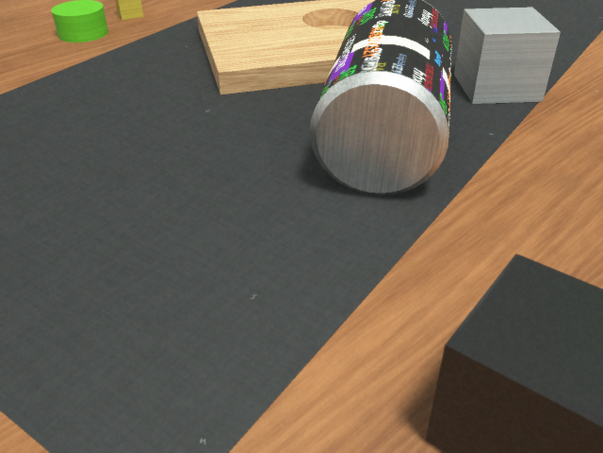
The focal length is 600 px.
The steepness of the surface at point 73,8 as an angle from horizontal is 0 deg.
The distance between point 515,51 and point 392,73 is 140 millimeters.
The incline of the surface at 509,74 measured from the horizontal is 90 deg.
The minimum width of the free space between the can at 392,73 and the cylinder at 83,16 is 221 millimeters.
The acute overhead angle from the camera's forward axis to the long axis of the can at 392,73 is 12 deg.
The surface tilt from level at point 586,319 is 0 deg.
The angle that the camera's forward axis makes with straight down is 52 deg.
